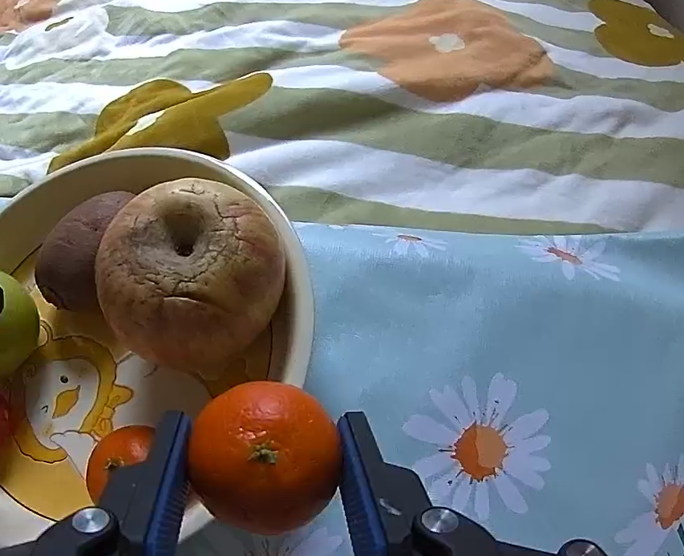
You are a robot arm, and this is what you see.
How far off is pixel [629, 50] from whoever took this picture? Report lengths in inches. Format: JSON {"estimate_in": 24.0}
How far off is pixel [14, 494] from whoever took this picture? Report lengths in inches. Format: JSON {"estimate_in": 6.5}
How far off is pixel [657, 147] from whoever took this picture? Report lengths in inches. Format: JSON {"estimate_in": 19.1}
